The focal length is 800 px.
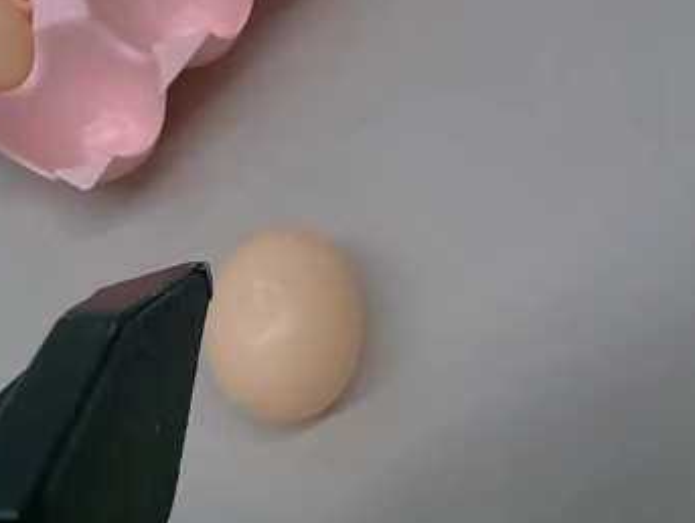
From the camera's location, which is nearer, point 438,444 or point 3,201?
point 438,444

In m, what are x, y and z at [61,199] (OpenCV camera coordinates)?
(-0.082, -0.018, 0.236)

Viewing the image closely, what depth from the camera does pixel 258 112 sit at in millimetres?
245

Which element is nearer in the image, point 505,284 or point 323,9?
point 505,284

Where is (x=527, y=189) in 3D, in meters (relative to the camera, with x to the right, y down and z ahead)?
(0.050, -0.020, 0.221)

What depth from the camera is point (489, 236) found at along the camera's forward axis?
0.705ft

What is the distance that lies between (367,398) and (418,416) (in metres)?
0.01

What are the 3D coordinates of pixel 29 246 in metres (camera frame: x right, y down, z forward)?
(-0.089, -0.004, 0.229)

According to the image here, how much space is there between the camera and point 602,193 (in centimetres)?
21.9

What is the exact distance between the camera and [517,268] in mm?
209

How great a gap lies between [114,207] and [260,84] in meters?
0.06

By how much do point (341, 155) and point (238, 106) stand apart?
3.8 cm

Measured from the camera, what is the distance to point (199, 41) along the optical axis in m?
0.22

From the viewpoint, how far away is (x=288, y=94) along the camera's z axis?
0.809 feet

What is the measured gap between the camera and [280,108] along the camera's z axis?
24.4cm

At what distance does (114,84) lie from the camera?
0.23 m

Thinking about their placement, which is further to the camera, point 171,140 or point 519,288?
point 171,140

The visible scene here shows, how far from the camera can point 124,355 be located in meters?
0.07

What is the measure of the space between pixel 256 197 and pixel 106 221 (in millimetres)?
43

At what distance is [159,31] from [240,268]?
100mm

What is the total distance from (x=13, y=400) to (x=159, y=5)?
0.659 feet
